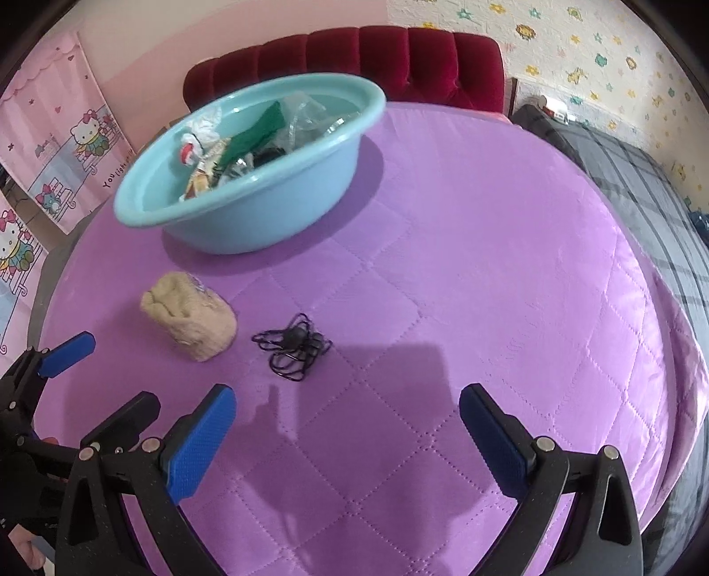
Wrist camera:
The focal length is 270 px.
Q1. distance camera pixel (494,211)
A1. approx. 21.7 cm

Q2. So how far away from us is pixel (549,332) in this picture?
A2. approx. 15.9 cm

Q3. Check whether the distance from the camera to pixel (188,423) exceeds 20 cm.
A3. no

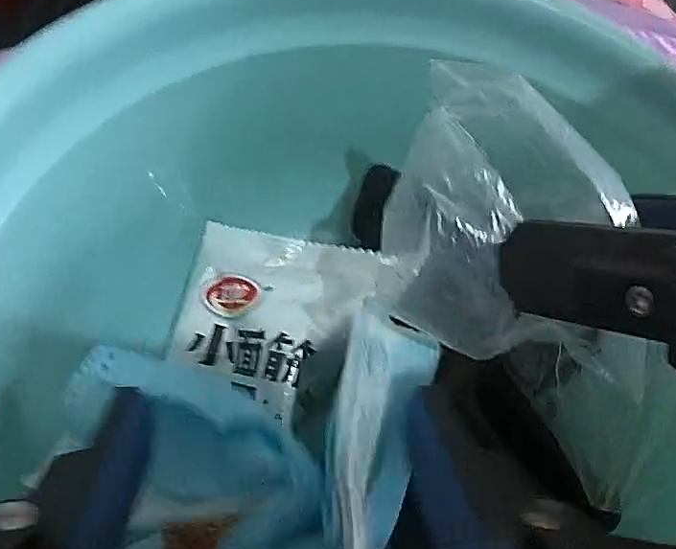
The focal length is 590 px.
Q4. distance camera pixel (19,126)
A4. approx. 13.0 cm

Q5. So how far away from us is pixel (160,174) in this picture?
A5. approx. 17.2 cm

Q6. Check whether the distance from the camera to pixel (449,138) exceeds 20 cm.
A6. no

